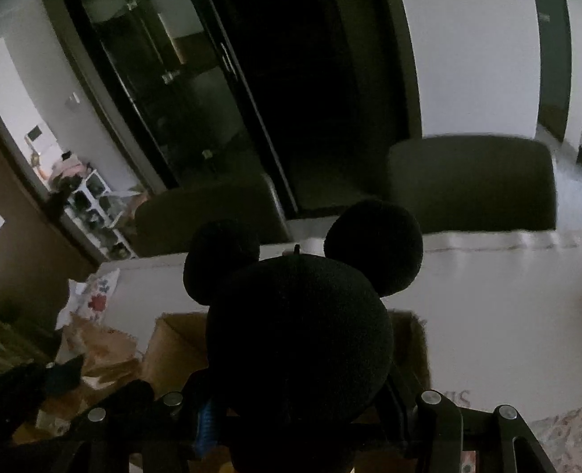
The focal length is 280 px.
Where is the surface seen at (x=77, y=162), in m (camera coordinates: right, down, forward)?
(-1.415, -0.552, 1.389)

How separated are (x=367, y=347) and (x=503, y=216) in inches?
18.98

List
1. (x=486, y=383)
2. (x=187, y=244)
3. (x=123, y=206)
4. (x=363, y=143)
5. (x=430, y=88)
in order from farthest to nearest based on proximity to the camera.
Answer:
(x=123, y=206), (x=363, y=143), (x=430, y=88), (x=187, y=244), (x=486, y=383)

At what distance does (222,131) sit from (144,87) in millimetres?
544

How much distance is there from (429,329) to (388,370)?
27.3 centimetres

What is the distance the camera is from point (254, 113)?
125.7 centimetres

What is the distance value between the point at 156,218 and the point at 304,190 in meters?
1.133

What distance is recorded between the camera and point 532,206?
1.188 ft

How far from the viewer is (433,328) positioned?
0.972 feet

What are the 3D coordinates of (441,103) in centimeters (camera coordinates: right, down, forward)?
(60.8, -57.4, 92.6)

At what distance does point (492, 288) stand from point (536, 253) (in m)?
0.120

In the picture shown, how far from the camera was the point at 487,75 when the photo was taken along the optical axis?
2.517ft

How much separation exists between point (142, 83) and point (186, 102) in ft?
0.996

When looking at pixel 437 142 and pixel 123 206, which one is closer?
pixel 437 142

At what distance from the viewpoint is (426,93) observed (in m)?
0.913

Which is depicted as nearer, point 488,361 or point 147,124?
point 488,361

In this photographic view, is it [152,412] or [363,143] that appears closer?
[152,412]

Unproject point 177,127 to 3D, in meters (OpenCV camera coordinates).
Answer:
(-0.635, -0.631, 1.387)

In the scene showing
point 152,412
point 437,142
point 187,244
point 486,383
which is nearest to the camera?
point 152,412

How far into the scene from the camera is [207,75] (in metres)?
1.146

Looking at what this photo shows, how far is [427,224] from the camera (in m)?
0.429

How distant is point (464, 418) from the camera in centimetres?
5.9

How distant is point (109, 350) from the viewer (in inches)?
4.26
